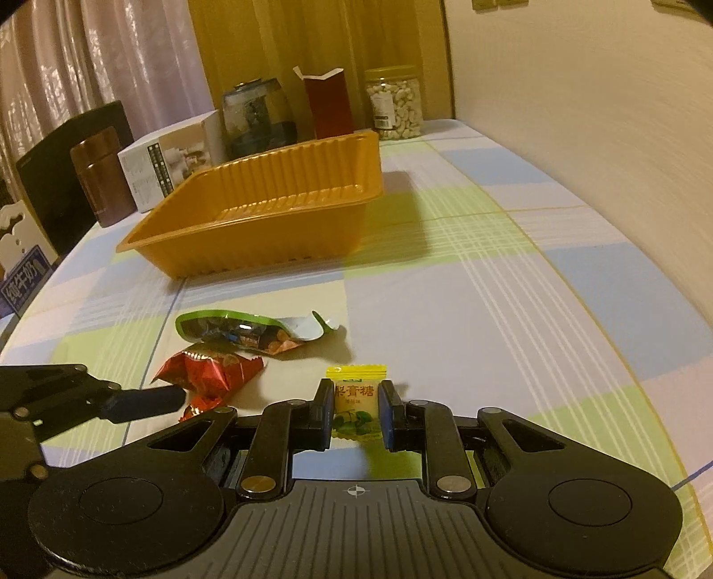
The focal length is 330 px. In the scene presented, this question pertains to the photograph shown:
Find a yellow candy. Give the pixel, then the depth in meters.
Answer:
[356,407], 0.129 meters

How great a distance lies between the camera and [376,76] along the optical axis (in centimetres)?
47.9

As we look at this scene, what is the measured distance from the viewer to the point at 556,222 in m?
0.289

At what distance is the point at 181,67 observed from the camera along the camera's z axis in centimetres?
105.0

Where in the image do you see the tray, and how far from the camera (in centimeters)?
[267,231], 26.6 centimeters

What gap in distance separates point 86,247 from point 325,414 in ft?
2.156

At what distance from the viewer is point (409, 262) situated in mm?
274

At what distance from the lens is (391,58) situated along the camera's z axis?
0.536 m

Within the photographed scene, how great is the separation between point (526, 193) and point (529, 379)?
10.25 inches

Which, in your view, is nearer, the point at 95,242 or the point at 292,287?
the point at 292,287

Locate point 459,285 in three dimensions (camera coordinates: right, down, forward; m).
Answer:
(0.078, -0.016, 0.243)

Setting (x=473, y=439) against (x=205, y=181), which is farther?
(x=205, y=181)

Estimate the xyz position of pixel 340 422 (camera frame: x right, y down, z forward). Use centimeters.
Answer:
(-0.6, 4.6, 12.8)

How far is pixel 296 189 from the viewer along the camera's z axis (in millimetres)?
417

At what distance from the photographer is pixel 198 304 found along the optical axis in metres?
0.285

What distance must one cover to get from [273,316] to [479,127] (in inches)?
21.44

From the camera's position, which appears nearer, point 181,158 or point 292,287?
point 292,287

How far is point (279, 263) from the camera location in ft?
1.003

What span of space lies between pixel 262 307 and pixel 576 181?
38.1 centimetres
